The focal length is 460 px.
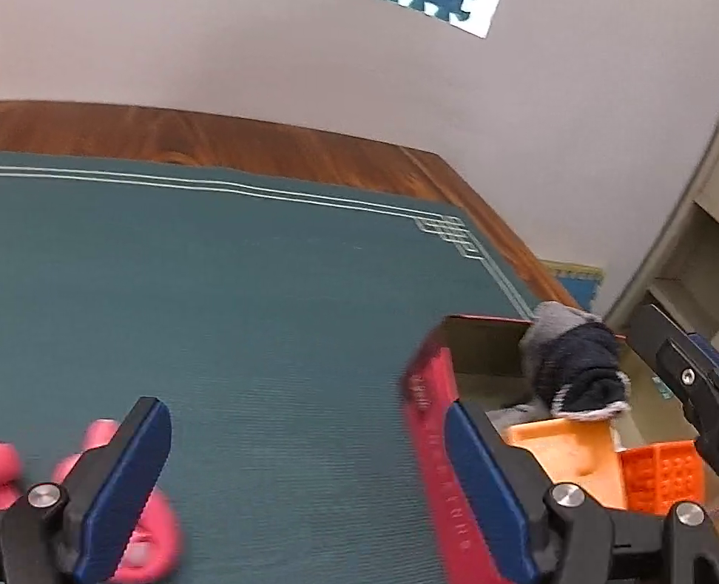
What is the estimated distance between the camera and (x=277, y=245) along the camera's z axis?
0.380m

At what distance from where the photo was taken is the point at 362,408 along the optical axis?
0.280 metres

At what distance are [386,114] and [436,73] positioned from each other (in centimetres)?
11.0

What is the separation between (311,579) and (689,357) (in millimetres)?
186

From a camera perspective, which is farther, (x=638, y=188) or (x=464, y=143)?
(x=638, y=188)

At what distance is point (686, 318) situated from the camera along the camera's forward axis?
4.015 ft

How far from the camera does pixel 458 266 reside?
0.463 m

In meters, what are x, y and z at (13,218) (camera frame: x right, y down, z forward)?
(-0.277, -0.059, 0.287)

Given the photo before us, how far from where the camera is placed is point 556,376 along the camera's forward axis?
0.739ft

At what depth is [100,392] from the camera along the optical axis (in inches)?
8.53

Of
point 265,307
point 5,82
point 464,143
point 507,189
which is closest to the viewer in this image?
point 265,307

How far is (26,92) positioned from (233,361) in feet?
1.723

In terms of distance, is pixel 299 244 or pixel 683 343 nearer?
pixel 683 343

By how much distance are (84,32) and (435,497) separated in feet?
2.104

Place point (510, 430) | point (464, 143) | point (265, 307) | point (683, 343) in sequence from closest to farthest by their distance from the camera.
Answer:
1. point (683, 343)
2. point (510, 430)
3. point (265, 307)
4. point (464, 143)

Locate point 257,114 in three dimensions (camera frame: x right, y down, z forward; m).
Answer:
(-0.145, -0.260, 0.618)

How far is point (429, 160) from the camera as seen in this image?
72.3 cm

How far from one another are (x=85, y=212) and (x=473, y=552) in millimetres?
368

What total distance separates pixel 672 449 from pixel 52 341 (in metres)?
0.373

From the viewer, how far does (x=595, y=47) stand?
713 mm

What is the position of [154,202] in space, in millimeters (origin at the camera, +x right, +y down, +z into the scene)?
(-180, -80, 369)

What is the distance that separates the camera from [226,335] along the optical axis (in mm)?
285

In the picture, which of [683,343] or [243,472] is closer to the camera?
[683,343]
